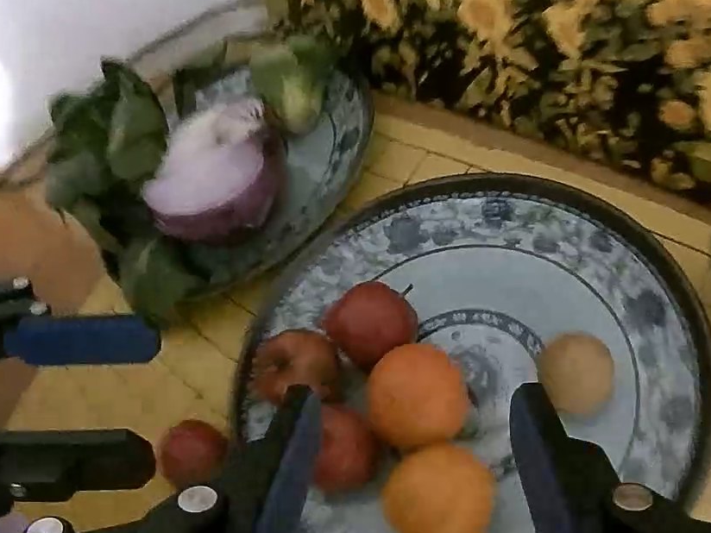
How wide is the round orange at (419, 404) where the fingers would close on it? Use centimeters. Use a full sentence.
=> Side to side, the width of the round orange at (419, 404) is about 3.2 cm.
What depth would a depth sensor at the camera report for the blue patterned fruit plate at (511, 263)? Use centimeters. Use a full sentence.
=> Relative to the camera, the blue patterned fruit plate at (511, 263) sits at a depth of 21.0 cm.
